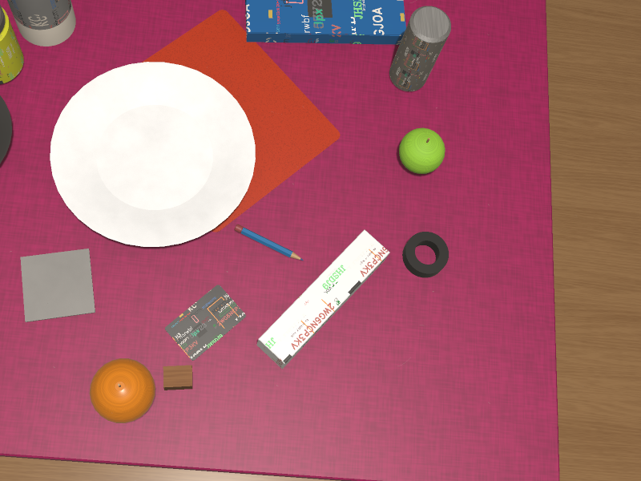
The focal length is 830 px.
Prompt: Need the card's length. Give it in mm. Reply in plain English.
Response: Based on the photo, the length of the card is estimated at 84 millimetres.

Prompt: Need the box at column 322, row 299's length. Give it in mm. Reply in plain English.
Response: Based on the photo, the length of the box at column 322, row 299 is estimated at 197 millimetres.

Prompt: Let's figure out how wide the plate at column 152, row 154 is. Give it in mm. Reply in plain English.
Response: From the image, the width of the plate at column 152, row 154 is estimated at 255 millimetres.

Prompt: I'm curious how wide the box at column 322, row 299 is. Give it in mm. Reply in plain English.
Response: The box at column 322, row 299 is approximately 44 millimetres in width.

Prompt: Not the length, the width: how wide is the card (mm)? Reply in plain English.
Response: Measured across, the card comes to 53 millimetres.

